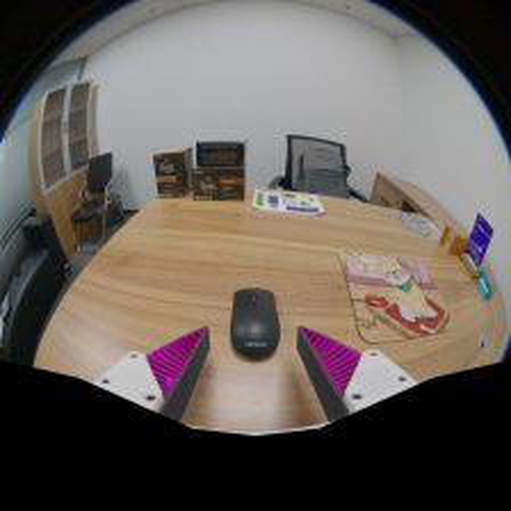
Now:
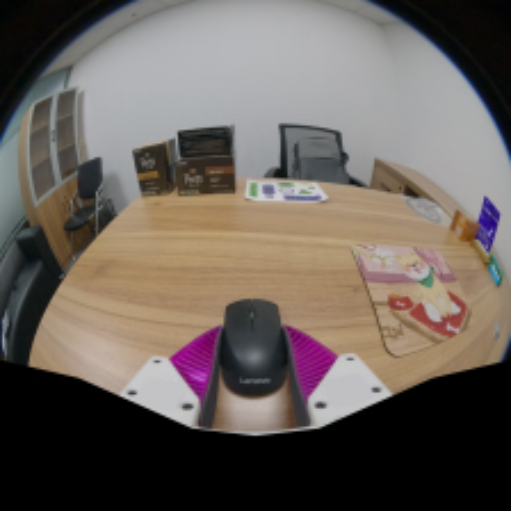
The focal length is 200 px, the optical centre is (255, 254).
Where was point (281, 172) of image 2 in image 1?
[286, 181]
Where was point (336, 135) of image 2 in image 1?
[341, 149]
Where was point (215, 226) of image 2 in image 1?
[226, 230]
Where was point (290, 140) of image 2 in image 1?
[296, 151]
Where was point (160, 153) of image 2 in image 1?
[179, 160]
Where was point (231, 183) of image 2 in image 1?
[241, 193]
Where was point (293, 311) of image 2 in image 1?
[286, 299]
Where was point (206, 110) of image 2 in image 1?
[218, 115]
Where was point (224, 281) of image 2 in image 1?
[234, 274]
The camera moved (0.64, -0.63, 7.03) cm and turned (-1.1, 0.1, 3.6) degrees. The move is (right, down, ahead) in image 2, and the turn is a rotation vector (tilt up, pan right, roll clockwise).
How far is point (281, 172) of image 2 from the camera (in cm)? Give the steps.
In image 1: (286, 181)
Lens distortion: too large to triangulate
Depth by eye ≈ 116.2 cm
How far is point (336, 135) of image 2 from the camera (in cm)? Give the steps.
In image 1: (341, 149)
Lens distortion: too large to triangulate
Depth by eye ≈ 105.7 cm
